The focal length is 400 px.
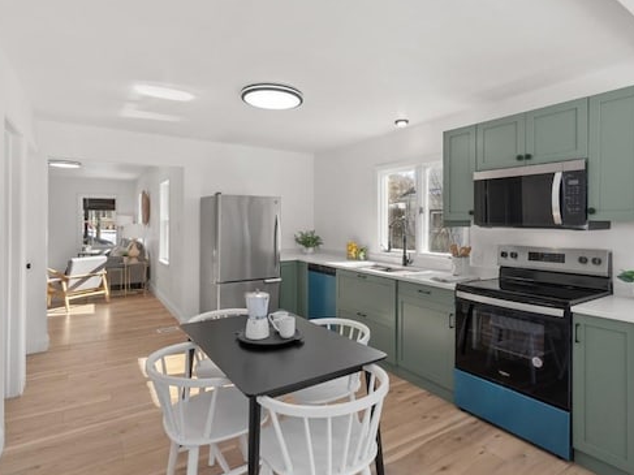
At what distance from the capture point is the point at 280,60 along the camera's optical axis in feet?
8.15

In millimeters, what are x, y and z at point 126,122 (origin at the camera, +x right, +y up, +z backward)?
(-1955, 1188, -4178)

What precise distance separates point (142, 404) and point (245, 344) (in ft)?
5.16

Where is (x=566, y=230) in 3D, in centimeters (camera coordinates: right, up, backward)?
(177, 5, -274)

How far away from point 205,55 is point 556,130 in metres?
2.27

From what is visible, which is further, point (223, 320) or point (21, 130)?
point (21, 130)

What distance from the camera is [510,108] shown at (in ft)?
10.3

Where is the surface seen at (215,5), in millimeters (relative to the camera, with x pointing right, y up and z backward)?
(-480, 1104, -1881)

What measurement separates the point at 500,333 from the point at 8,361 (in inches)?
140

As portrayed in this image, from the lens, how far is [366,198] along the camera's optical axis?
483cm

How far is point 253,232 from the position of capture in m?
4.70

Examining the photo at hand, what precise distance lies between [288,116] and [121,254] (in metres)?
5.30

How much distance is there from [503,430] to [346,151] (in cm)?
362

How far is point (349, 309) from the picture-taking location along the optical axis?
4.05 metres

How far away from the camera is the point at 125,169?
286 inches

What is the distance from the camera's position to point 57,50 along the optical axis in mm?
2428

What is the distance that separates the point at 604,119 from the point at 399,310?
204 cm

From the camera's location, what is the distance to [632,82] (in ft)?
7.91

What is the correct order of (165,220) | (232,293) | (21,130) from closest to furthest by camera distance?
(21,130)
(232,293)
(165,220)

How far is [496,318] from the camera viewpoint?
102 inches

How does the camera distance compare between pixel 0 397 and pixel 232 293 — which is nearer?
pixel 0 397

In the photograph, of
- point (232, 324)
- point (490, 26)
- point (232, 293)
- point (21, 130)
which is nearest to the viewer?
point (490, 26)

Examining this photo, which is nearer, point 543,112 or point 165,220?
point 543,112
